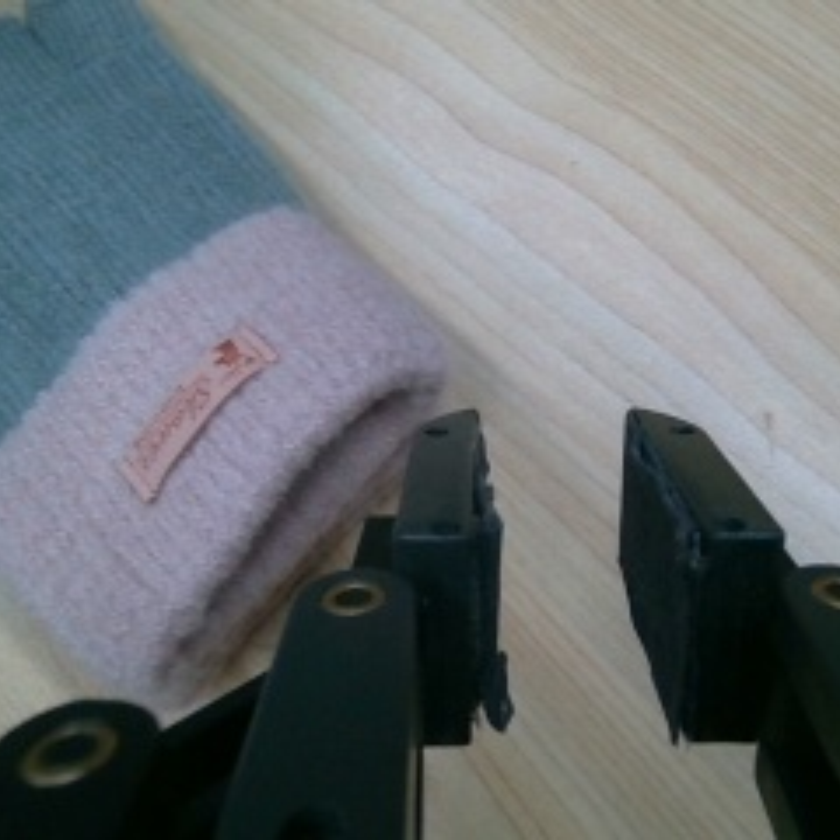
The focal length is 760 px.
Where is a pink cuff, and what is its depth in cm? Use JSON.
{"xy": [152, 579], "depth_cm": 11.7}
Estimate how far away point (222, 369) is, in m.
0.125
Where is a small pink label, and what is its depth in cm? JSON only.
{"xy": [239, 358], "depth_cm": 12.5}
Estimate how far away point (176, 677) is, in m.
0.123
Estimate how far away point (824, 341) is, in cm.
17.0
